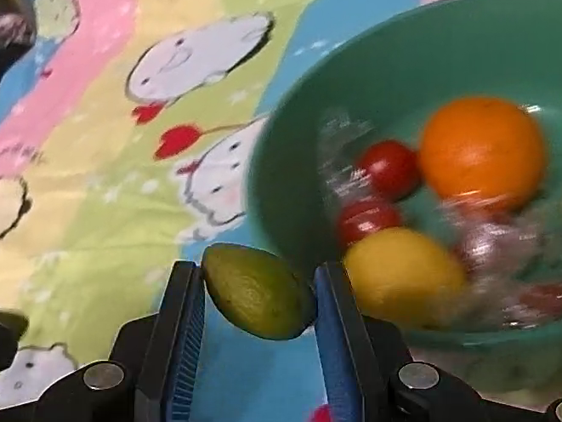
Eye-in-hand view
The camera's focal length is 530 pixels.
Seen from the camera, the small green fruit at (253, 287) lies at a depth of 12 cm.
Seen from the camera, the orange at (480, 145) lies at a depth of 22 cm.
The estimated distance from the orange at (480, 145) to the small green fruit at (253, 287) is 15 cm.
